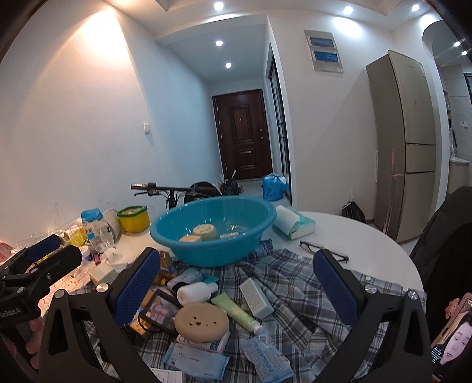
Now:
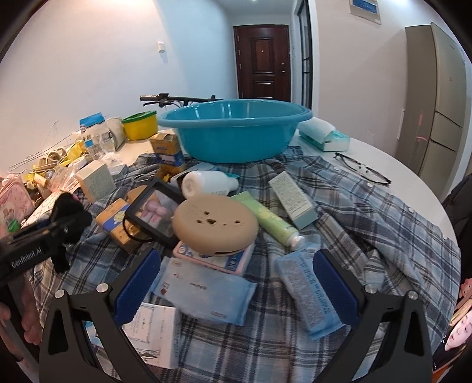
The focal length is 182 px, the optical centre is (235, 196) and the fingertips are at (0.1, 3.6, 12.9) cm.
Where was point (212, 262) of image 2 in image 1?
[202, 345]
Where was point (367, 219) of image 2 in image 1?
[312, 306]
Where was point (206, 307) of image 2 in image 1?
[200, 371]
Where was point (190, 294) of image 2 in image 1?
[189, 364]
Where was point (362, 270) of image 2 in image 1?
[308, 342]
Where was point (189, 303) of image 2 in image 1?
[190, 369]
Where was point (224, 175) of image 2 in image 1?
[206, 285]
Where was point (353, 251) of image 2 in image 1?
[301, 330]
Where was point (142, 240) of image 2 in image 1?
[153, 331]
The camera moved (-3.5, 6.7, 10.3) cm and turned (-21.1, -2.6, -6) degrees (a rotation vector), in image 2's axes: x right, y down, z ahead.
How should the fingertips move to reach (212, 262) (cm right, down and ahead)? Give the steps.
Match in image 1: (202, 345)
Lens distortion: too large to triangulate
Depth by eye ≈ 15.9 cm
Right of the camera ≈ -2.0 cm
Down from the camera ≈ 6.0 cm
From the fingertips = (right, down, depth) − fingertips = (-2.0, 6.0, 15.9) − (0.1, 3.6, 12.9) = (-2.1, 2.4, 3.0) cm
Between the fingers? no
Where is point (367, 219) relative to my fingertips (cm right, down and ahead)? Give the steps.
Match in image 1: (312, 306)
Lens distortion: too large to triangulate
Depth by eye ≈ 17.0 cm
Right of the camera ≈ 15.4 cm
Down from the camera ≈ 2.6 cm
From the fingertips = (right, down, depth) − fingertips = (15.4, 2.6, 17.0) − (0.1, 3.6, 12.9) = (15.3, -1.0, 4.1) cm
Between the fingers? no
